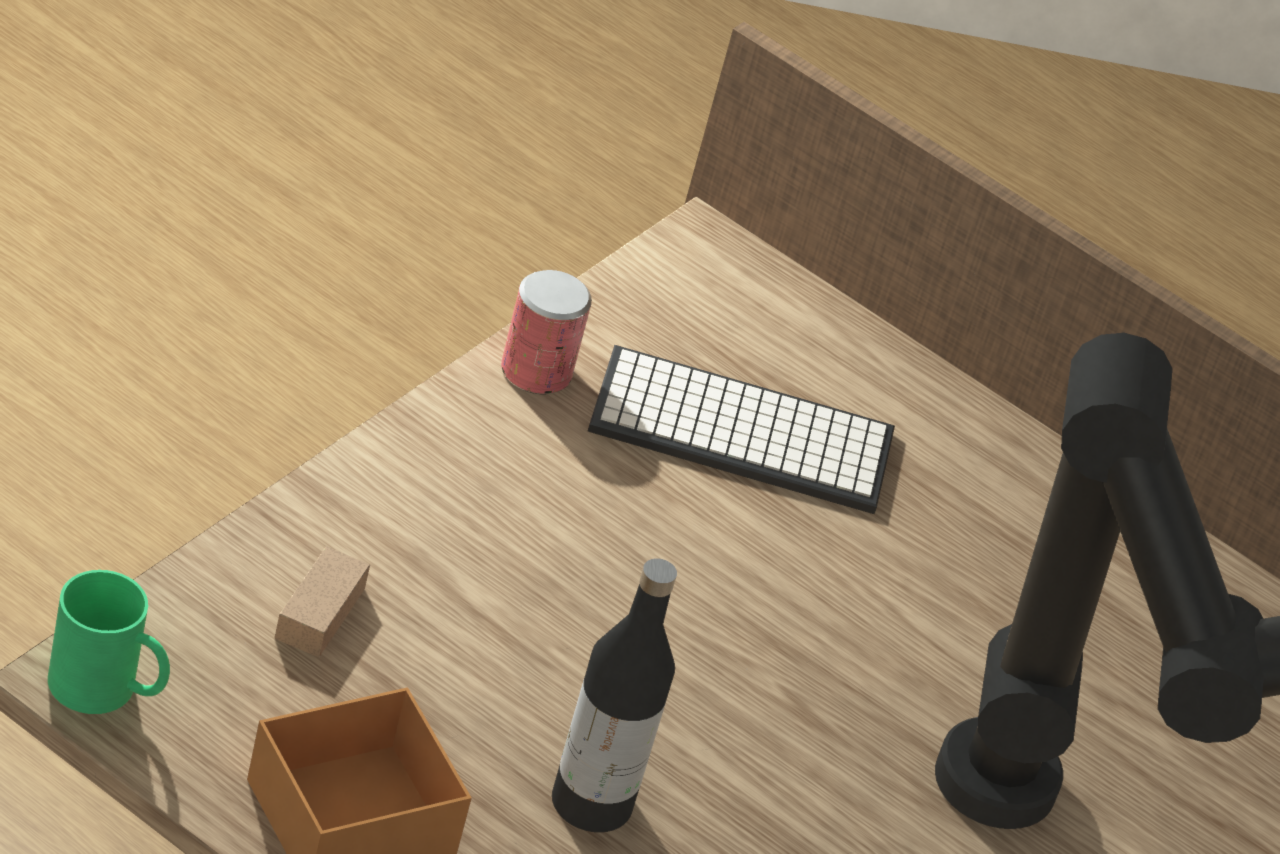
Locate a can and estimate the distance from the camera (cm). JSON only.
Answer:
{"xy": [546, 332], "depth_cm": 397.0}

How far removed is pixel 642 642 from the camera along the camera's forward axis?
3.471 meters

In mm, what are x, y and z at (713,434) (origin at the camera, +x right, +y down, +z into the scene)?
(74, 8, 4020)

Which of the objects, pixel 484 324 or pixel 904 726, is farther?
pixel 484 324

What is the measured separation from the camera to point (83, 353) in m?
5.121

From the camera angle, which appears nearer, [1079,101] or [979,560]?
[979,560]

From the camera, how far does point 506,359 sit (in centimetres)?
402.5

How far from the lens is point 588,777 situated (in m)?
3.565

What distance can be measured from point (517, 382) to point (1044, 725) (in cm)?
70.7

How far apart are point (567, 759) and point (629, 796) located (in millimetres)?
67

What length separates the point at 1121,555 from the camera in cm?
403.4

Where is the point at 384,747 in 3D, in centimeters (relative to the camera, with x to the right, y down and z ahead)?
(-23.3, 29.3, 362.6)

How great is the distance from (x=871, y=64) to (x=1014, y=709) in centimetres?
245.1

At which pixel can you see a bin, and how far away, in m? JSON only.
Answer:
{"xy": [358, 779], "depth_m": 3.593}

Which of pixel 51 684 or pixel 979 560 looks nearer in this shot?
pixel 51 684

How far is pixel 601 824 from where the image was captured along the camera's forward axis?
360.3 centimetres

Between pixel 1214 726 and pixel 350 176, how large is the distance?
232.8 centimetres

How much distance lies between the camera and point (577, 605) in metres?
3.819

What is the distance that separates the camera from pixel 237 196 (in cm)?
541.4
